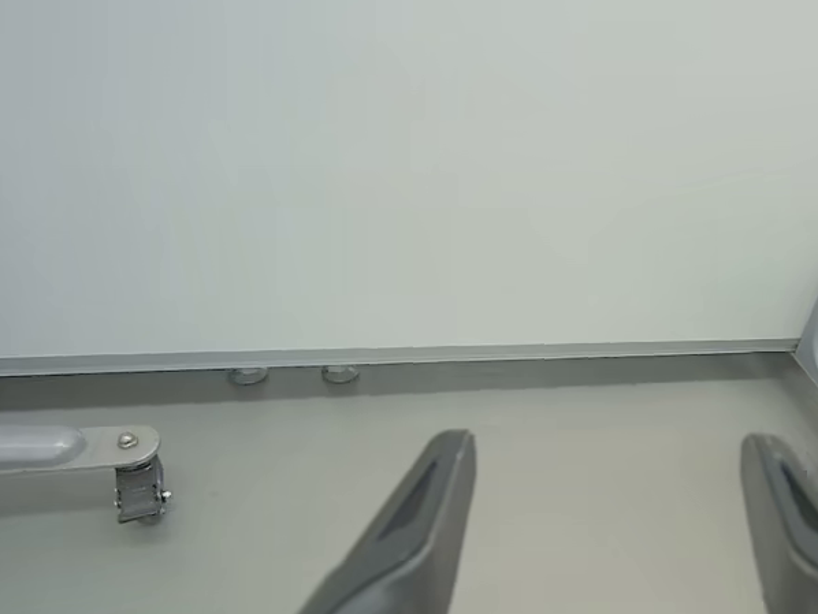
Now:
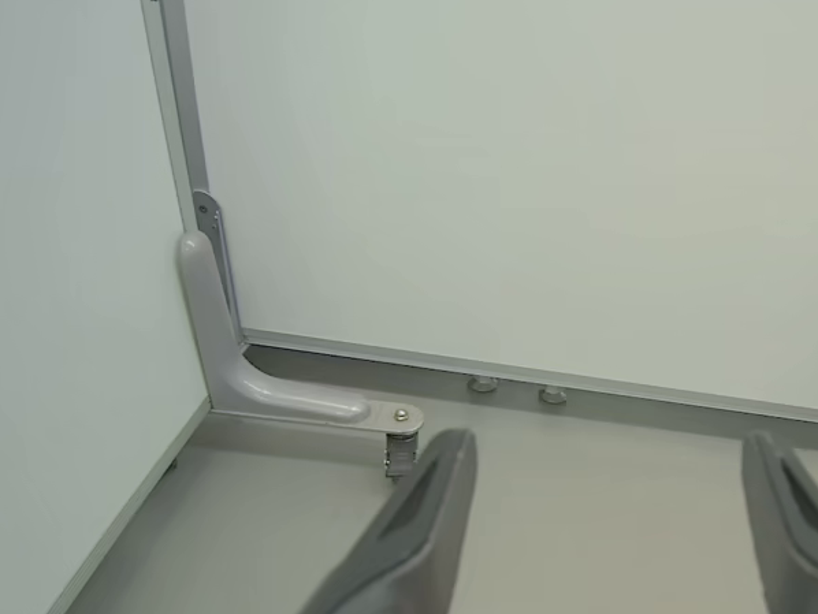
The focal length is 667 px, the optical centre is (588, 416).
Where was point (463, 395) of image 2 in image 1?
[227, 393]
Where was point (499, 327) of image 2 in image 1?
[244, 306]
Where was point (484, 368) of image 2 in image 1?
[244, 358]
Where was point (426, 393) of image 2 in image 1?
[178, 398]
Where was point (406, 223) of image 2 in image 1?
[79, 194]
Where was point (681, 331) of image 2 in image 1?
[467, 279]
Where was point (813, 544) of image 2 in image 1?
on the gripper
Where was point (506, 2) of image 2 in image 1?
out of view
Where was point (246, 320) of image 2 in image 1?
out of view
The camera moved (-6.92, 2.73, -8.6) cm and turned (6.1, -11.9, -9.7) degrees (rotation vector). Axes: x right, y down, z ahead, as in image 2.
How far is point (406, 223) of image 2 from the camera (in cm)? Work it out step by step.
In image 1: (79, 194)
Lens distortion: too large to triangulate
Depth ≈ 68.1 cm
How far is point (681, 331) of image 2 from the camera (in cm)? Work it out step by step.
In image 1: (467, 279)
Lens distortion: small
Corrected for the turn = (467, 279) rotated by (-6.1, 11.9, 9.7) degrees = (625, 347)
Parallax in x = 625 − 681 = -56 px
Pixels from centre = 625 − 588 = 37 px
Depth = (focal length × move right − pixels from centre × move ahead) ÷ parallax = (667 × (-6.92) − 37 × (-8.6)) ÷ (-56) = (-4615.64 − (-318.2)) ÷ (-56) = -4297.44 ÷ (-56) = 76.7 cm
